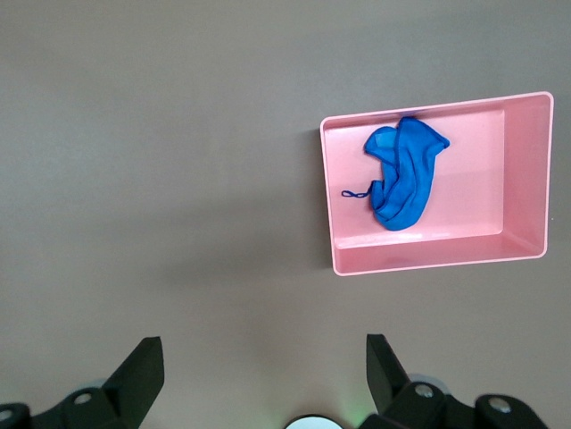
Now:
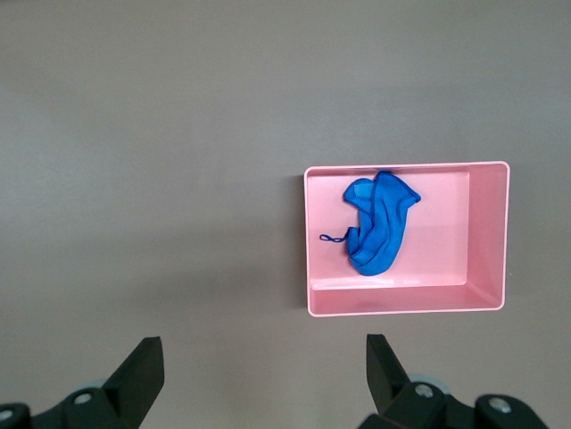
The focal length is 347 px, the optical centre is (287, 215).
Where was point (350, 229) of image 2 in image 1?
[373, 182]
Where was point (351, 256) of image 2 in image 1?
[376, 211]
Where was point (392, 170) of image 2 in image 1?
[416, 114]
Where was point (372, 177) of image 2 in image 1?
[395, 124]
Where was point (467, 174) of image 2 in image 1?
[502, 112]
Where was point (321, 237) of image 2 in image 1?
[343, 193]
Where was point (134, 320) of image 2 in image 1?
[161, 289]
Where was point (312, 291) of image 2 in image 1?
[337, 251]
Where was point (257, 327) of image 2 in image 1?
[283, 290]
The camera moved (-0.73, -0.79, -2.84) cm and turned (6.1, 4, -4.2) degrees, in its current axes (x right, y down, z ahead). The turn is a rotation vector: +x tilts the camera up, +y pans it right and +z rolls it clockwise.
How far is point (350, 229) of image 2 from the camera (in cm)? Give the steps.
In image 1: (373, 182)
Lens distortion: small
With the camera's turn undone = (373, 182) rotated by (-6.1, -4, 4.2) degrees = (348, 225)
Parallax in y = 225 - 229 = -4 px, too small to triangulate
Depth ≈ 63.6 cm
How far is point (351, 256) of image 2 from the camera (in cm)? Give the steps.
In image 1: (376, 211)
Lens distortion: small
With the camera's turn undone = (376, 211) rotated by (-6.1, -4, 4.2) degrees = (350, 253)
Parallax in y = 253 - 256 = -3 px, too small to triangulate
Depth ≈ 61.8 cm
